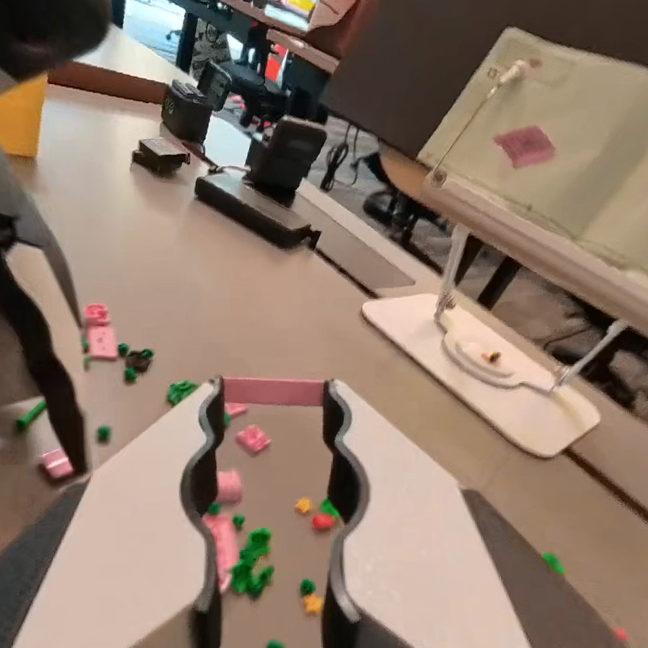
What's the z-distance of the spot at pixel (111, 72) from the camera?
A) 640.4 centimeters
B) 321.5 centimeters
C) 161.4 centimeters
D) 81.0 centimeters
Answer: D)
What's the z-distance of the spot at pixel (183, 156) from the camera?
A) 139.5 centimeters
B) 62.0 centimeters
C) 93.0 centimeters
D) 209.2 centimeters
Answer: B)
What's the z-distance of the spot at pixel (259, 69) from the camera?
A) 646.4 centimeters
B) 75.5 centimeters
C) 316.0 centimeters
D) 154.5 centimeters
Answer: C)
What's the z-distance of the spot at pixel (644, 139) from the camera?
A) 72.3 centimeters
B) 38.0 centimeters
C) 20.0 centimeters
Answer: B)
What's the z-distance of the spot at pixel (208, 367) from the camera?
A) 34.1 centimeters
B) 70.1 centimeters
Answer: A)
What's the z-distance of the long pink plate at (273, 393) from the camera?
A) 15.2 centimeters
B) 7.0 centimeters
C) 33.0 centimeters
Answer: A)
